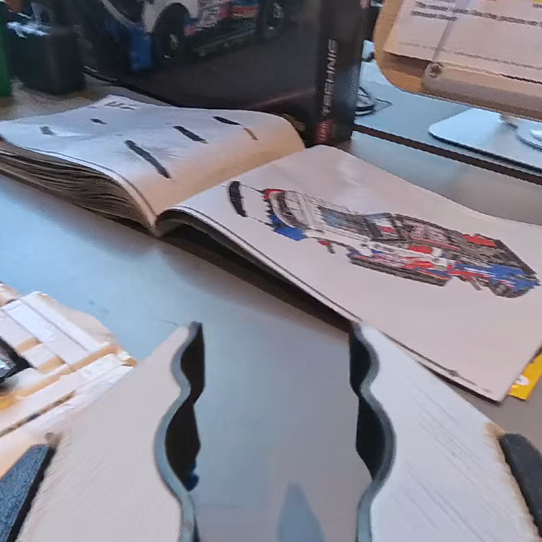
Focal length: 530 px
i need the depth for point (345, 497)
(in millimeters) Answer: 204
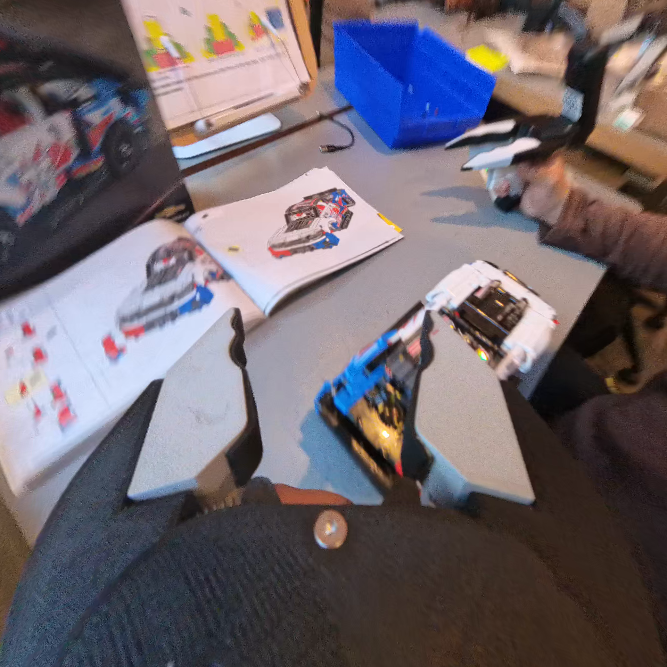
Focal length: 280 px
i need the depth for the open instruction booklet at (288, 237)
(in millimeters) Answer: 400
